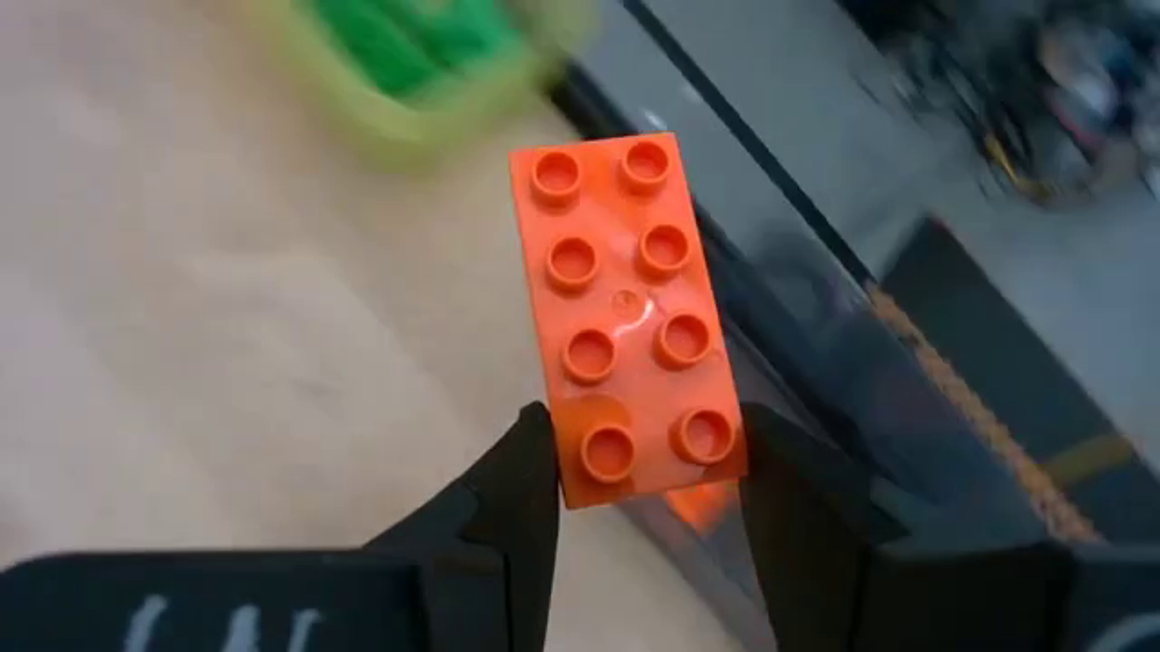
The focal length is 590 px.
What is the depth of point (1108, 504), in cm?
179.3
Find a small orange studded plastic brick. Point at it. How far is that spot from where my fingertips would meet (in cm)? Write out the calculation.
Where the fingertips would meet: pixel (640, 429), depth ~ 10.9 cm
Small orange studded plastic brick: pixel (642, 395), depth ~ 9.4 cm
Ahead = object depth - fingertip depth = 9.4 - 10.9 = -1.5 cm
Right of the fingertips ~ -0.1 cm
Down from the fingertips ~ -0.8 cm
Distance = sqrt(ahead**2 + right**2 + down**2) = sqrt((-1.5)**2 + (-0.1)**2 + (-0.8)**2) = 1.7 cm
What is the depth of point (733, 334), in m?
0.339
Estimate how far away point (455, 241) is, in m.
0.293
